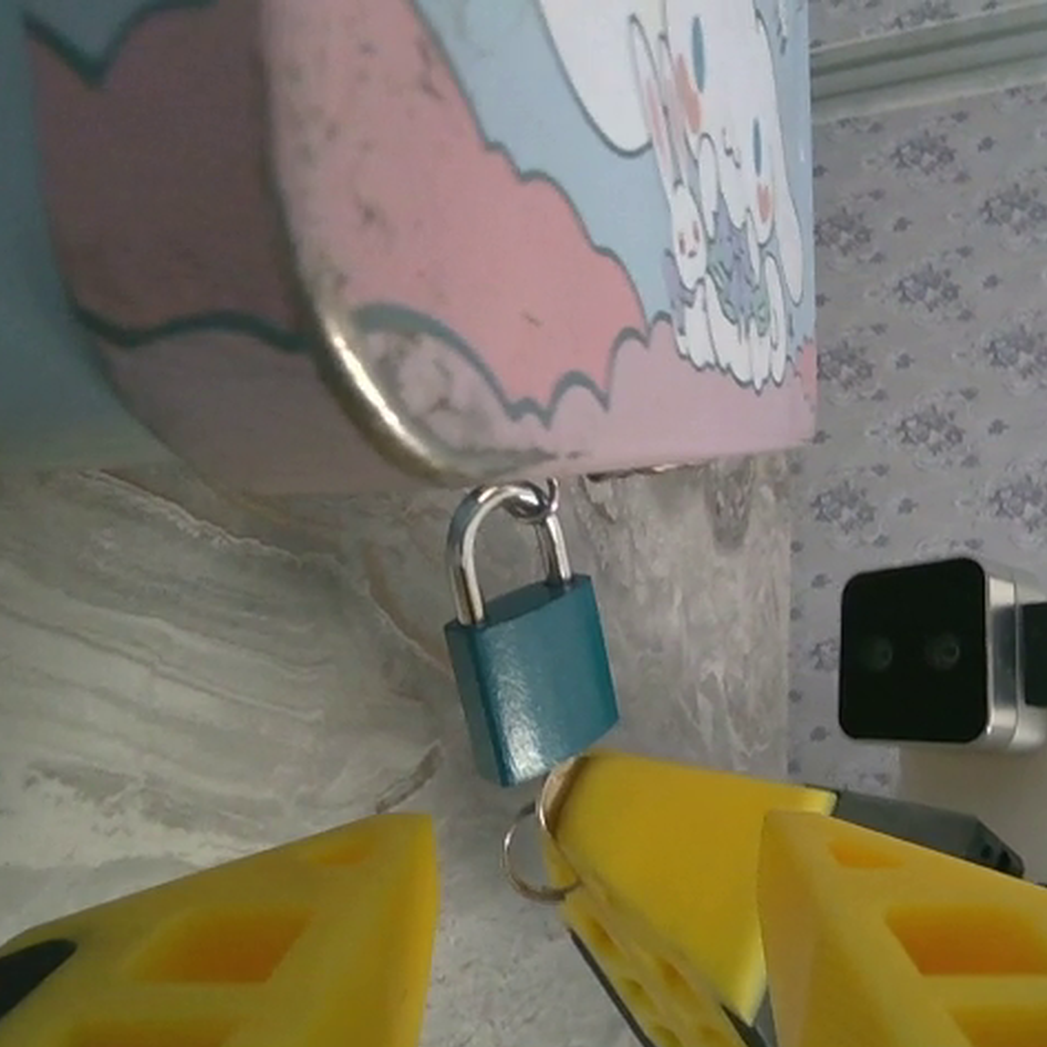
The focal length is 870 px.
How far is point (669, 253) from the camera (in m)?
0.092
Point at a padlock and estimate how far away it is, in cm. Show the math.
Pixel: (525, 647)
Edge pixels: (447, 647), (599, 614)
Size in the image = √((599 − 447)² + (647 − 614)²) = 156 px
Real size ≈ 2.2 cm
Distance from the camera = focal length × real size ÷ size in the image = 870 × 2.2 ÷ 156 = 12.3 cm
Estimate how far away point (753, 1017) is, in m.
0.109
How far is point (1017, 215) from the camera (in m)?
0.646
